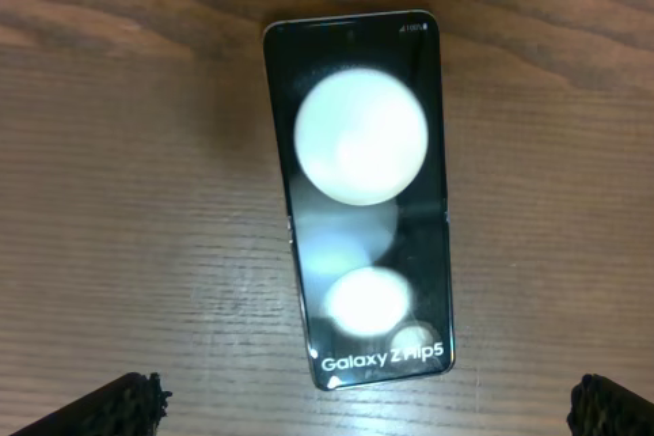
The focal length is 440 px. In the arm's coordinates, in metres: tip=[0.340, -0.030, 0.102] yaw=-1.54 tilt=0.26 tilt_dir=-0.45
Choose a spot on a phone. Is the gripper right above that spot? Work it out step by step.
Phone: pixel (353, 63)
Going straight down, the gripper lands at: (336, 268)
Error right in the picture ≈ 0.008 m
Error up in the picture ≈ 0.086 m
Picture right, in the arm's axes = (cos(yaw), sin(yaw)) = (cos(-1.54), sin(-1.54)) = (0.031, -1.000)
Picture up, in the arm's axes = (-sin(yaw), cos(yaw)) = (1.000, 0.031)
Move = error right * picture right + error up * picture up = 0.008 * (0.031, -1.000) + 0.086 * (1.000, 0.031) = (0.086, -0.005) m
Goal = tip + move = (0.340, -0.030) + (0.086, -0.005) = (0.426, -0.035) m
Length of the move = sqrt(0.086^2 + (-0.005)^2) = 0.086 m
Lined up (within 0.02 m)? 0.086 >= 0.02, so no
